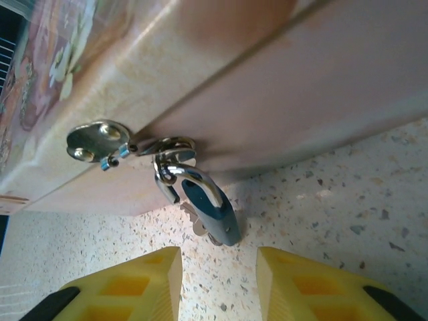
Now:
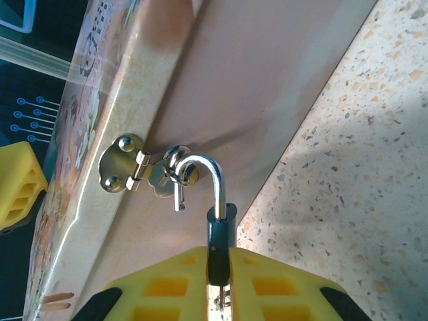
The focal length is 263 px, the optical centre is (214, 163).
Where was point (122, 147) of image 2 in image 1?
moved
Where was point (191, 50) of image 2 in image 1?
moved
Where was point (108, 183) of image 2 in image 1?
moved
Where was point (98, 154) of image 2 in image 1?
moved
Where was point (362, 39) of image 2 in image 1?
out of view
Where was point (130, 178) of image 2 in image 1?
moved
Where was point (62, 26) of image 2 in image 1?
out of view
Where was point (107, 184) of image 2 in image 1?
moved
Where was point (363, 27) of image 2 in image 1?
out of view
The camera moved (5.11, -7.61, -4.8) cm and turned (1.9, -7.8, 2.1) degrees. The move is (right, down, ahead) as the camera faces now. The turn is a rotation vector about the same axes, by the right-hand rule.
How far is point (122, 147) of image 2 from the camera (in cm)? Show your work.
In image 1: it moved, so can't triangulate
Estimated depth ≈ 8.6 cm
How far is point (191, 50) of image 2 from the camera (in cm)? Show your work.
In image 1: it moved, so can't triangulate
Estimated depth ≈ 8.3 cm
